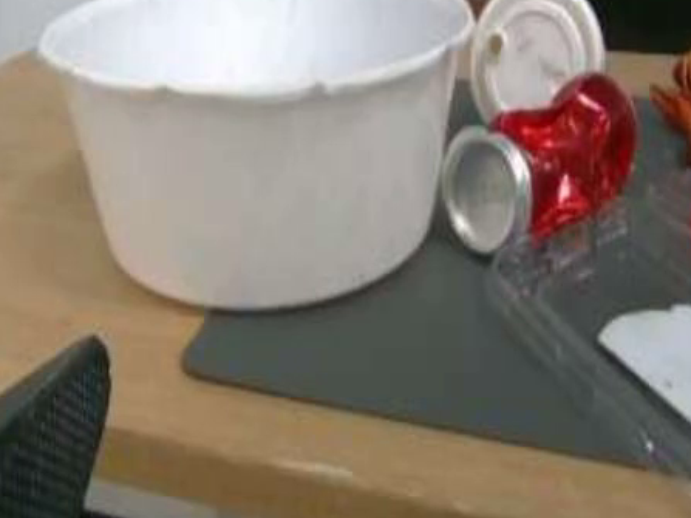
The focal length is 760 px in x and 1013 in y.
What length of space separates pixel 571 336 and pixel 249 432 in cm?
14.5

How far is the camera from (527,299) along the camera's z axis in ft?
1.172

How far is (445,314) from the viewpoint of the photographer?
14.24 inches

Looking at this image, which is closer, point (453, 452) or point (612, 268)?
point (453, 452)

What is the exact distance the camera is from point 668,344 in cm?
32.8

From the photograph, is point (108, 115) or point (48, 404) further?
point (108, 115)

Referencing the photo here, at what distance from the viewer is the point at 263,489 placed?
293mm

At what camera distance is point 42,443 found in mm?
97

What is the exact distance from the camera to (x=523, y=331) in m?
0.341

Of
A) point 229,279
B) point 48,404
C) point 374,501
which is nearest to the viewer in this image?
point 48,404

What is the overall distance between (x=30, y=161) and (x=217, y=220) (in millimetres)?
256

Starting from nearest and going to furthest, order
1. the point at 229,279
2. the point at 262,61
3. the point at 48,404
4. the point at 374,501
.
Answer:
the point at 48,404, the point at 374,501, the point at 229,279, the point at 262,61

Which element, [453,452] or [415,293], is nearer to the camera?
[453,452]

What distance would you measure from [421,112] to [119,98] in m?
0.134

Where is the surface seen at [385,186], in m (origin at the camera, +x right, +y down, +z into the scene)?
(0.020, -0.025, 0.355)

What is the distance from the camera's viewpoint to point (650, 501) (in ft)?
0.876

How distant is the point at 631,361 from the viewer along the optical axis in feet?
1.061

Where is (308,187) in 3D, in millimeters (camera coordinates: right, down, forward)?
(-15, -23, 335)

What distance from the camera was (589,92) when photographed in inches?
17.37

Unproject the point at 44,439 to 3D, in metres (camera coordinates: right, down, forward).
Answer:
(-0.038, 0.017, 0.097)

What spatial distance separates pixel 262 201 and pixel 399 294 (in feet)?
0.274

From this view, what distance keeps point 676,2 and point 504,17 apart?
0.293m

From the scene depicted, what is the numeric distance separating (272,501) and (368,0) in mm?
279
